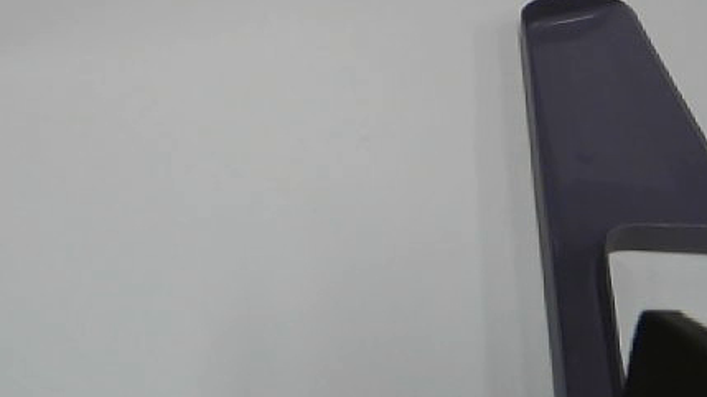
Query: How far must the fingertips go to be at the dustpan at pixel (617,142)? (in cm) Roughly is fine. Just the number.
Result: 40
